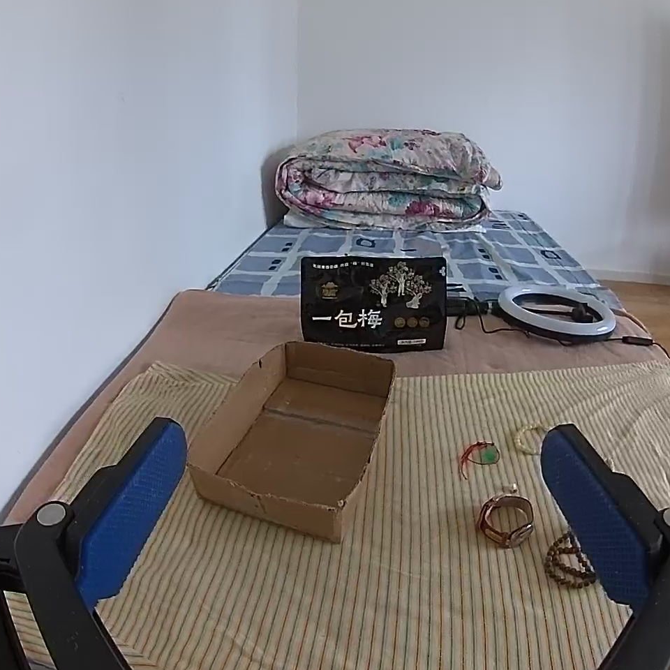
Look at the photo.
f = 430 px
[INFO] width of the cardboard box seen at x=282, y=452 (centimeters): 18
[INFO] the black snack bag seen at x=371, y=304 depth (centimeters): 69
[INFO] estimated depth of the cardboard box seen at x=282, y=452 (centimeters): 48
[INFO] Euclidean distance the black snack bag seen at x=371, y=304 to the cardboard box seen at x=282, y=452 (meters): 0.30
